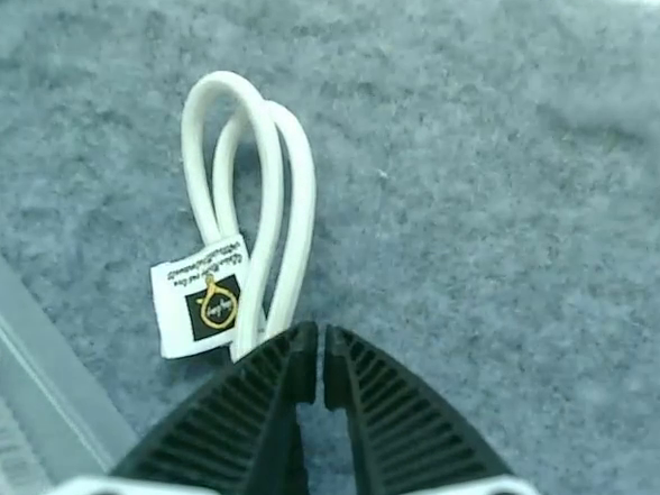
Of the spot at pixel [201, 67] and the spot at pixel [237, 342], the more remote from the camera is the spot at pixel [201, 67].
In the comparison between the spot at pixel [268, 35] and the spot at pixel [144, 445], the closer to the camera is the spot at pixel [144, 445].
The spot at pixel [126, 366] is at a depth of 141 millimeters.
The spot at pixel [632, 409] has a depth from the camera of 136 millimeters.
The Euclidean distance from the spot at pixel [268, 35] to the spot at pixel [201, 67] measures 24 millimeters.
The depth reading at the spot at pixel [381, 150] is 152 millimeters.
